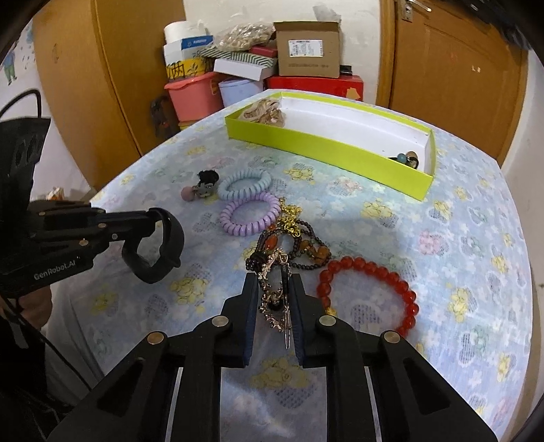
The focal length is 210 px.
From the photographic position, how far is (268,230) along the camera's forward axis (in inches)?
6.51

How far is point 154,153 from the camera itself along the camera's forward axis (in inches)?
11.96

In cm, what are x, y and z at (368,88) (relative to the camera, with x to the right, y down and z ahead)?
(45.2, -62.7, 77.7)

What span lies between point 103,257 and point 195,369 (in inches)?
7.71

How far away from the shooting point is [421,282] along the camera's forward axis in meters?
0.127

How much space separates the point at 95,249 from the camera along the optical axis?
0.340 ft

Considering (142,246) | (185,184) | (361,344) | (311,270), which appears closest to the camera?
(361,344)

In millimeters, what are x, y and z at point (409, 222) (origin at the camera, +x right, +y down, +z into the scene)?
(126, 1, 166)

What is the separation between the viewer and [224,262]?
0.157 metres

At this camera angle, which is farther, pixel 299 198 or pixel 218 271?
pixel 299 198

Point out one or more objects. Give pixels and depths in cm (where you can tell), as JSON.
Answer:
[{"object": "gold rhinestone hair clip", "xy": [276, 299], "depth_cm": 12.1}, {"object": "purple coil hair tie", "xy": [248, 212]}, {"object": "pink pompom tie", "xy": [196, 190]}, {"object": "blue coil hair tie", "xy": [244, 183]}, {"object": "red bead bracelet", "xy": [369, 292]}]

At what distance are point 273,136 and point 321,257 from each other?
0.168m

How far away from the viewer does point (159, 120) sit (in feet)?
2.500

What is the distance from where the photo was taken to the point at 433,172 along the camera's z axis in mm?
162

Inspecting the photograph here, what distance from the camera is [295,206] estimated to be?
0.619ft

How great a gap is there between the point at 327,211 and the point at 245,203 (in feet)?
0.248

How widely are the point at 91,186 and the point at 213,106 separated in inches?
38.77

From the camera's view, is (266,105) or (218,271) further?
(266,105)
